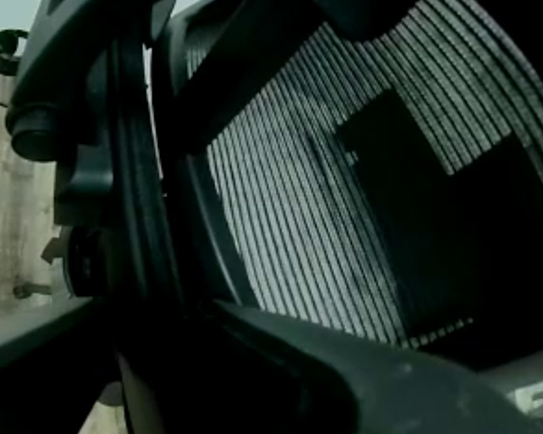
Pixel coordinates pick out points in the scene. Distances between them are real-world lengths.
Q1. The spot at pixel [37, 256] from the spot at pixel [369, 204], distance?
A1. That's roughly 112.7 cm.

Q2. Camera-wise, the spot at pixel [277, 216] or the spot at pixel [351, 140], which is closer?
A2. The spot at pixel [277, 216] is closer.

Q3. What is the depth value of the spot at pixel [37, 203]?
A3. The camera is 84.2 cm from the spot at pixel [37, 203].

